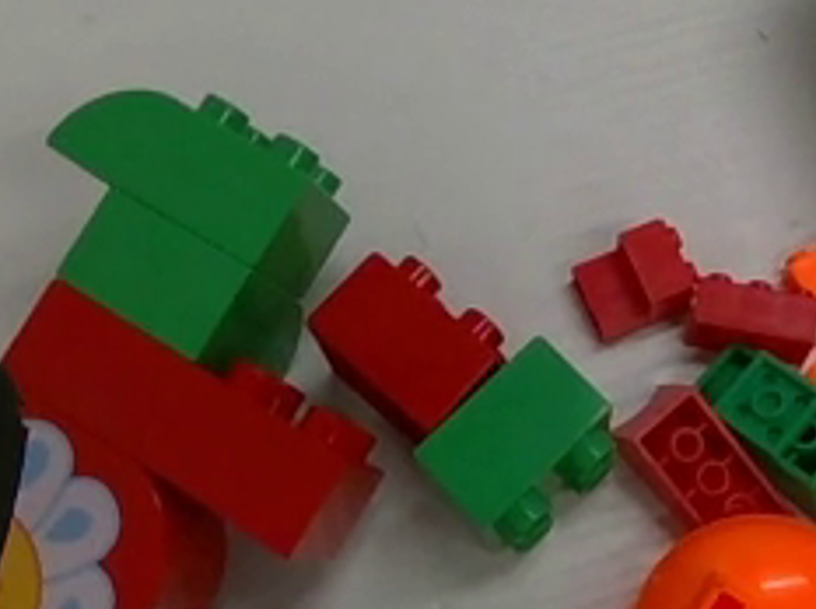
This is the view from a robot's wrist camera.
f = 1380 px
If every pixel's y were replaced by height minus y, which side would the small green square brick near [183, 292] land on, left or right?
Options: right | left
left
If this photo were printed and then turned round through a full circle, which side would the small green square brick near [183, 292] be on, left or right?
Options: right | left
left
